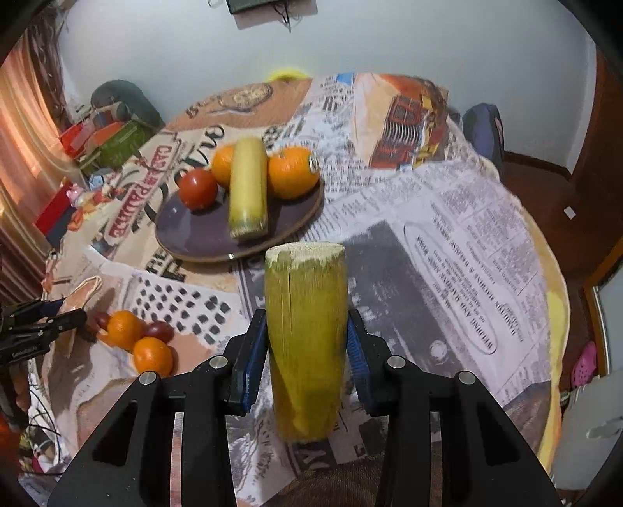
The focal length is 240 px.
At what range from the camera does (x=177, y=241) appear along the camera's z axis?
0.223m

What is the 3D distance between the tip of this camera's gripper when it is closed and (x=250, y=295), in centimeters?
7.7

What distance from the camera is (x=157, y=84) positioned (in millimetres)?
1003

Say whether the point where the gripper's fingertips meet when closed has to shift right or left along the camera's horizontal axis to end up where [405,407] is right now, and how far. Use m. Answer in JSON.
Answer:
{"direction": "right", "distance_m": 0.027}

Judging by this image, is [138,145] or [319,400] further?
[138,145]

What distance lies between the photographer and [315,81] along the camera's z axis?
464mm

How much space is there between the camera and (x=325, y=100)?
0.383 m

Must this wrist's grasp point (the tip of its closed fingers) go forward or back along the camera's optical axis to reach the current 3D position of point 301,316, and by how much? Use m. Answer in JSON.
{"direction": "back", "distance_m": 0.035}

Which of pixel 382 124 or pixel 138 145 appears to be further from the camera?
pixel 138 145

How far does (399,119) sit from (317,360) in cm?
37.4

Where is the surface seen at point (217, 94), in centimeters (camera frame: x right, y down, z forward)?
(-22.5, -42.2, 48.7)

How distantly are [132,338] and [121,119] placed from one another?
64.17 inches

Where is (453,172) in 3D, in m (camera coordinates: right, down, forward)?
(0.179, -0.102, 0.237)

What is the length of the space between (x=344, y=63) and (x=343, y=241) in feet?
3.946

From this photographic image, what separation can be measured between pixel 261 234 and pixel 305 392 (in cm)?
14.2

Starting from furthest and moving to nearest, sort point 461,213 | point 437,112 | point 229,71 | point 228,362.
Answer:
point 229,71
point 437,112
point 461,213
point 228,362

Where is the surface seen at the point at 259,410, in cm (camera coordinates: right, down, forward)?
(-3.0, 10.2, 13.8)

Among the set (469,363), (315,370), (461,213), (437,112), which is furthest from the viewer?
(437,112)

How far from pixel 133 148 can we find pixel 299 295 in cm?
167.0

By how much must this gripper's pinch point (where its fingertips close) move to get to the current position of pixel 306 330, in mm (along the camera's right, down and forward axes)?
(0, -7, -34)

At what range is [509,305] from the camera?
142mm

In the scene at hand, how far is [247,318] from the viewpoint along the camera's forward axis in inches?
7.06

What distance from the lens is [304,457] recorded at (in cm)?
11.5

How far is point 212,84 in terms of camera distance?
104.7cm

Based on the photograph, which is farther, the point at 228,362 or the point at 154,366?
the point at 154,366

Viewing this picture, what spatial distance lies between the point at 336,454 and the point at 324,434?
33 millimetres

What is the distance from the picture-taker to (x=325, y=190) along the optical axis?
0.255 meters
